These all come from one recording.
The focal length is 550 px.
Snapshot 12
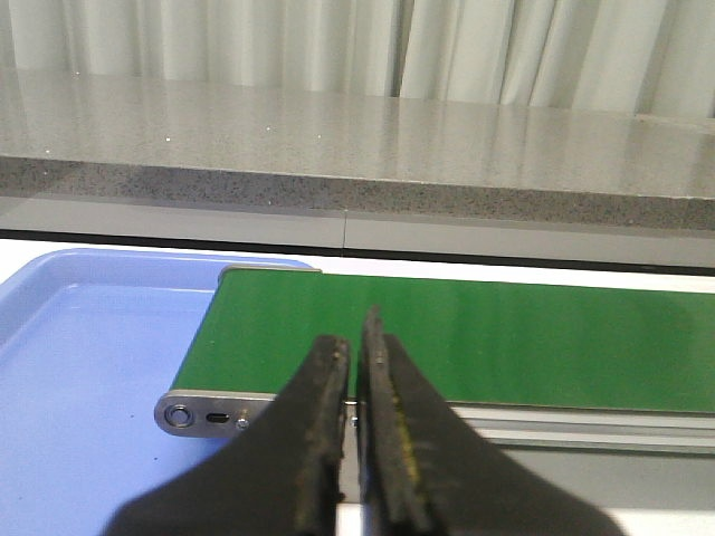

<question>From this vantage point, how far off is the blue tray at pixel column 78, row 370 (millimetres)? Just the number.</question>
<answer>411</answer>
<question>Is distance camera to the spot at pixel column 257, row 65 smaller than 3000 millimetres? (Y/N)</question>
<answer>Y</answer>
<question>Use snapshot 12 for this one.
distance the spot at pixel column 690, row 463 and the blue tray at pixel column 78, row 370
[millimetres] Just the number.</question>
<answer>420</answer>
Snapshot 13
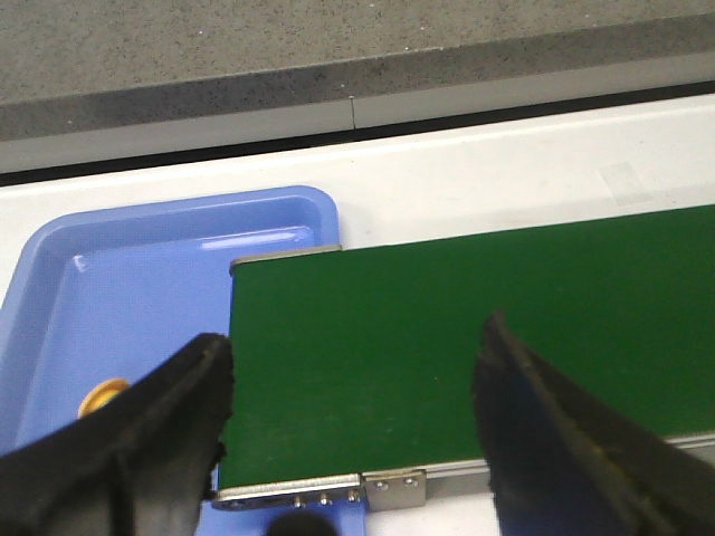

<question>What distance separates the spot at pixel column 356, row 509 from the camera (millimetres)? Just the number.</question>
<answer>322</answer>
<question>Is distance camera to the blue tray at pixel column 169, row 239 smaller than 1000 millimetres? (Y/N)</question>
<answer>Y</answer>
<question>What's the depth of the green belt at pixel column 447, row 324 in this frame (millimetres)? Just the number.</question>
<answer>341</answer>
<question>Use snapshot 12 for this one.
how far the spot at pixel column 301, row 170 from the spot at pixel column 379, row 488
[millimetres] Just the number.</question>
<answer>541</answer>
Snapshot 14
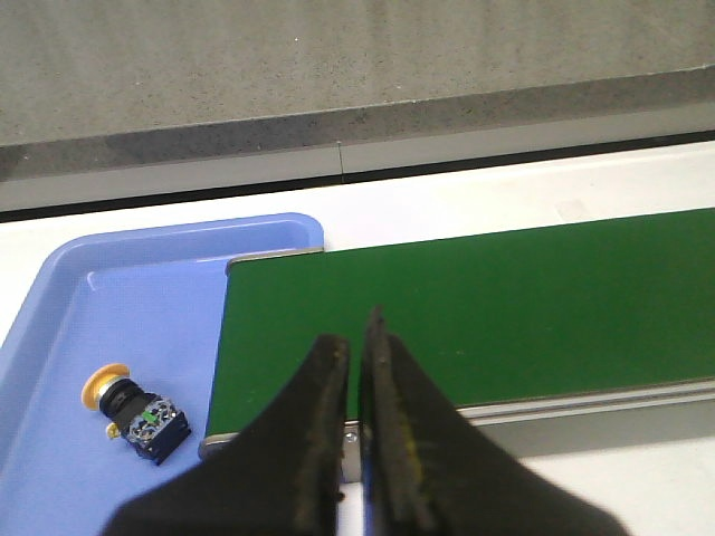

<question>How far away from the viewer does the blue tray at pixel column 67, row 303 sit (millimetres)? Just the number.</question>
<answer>509</answer>
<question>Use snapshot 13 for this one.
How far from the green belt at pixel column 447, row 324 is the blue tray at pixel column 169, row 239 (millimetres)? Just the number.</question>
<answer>269</answer>
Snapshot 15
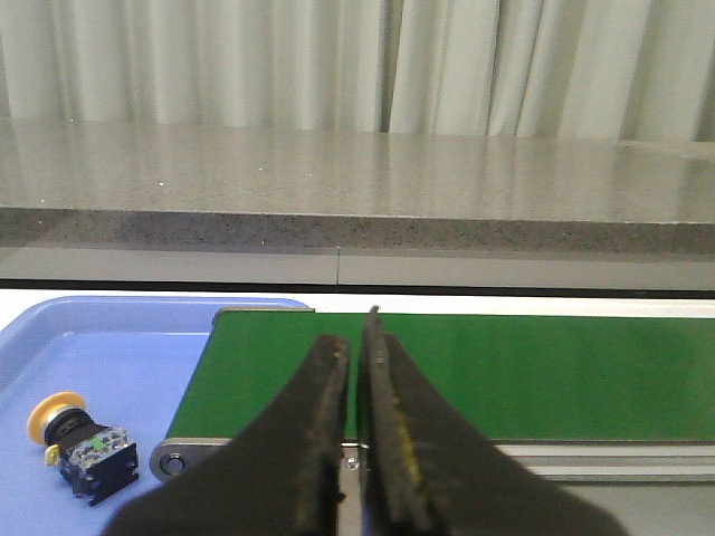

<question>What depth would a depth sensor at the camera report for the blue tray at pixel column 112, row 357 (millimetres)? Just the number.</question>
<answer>489</answer>
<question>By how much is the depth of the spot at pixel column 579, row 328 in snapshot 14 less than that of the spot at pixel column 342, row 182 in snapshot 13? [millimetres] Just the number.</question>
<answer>152</answer>
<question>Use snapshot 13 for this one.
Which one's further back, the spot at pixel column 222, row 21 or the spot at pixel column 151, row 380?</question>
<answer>spot at pixel column 222, row 21</answer>
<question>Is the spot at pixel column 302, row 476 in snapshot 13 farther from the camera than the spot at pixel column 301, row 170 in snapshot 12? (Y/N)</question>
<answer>N</answer>
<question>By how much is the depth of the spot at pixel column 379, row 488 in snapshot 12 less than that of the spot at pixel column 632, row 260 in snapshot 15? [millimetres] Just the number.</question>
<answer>552</answer>
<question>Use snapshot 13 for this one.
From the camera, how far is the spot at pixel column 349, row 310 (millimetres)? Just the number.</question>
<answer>354</answer>
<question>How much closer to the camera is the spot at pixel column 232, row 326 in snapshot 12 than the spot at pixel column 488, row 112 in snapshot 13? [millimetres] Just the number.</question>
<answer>174</answer>
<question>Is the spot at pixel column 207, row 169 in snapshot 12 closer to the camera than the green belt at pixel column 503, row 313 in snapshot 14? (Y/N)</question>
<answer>N</answer>
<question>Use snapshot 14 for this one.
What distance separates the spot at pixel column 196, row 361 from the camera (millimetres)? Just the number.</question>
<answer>454</answer>
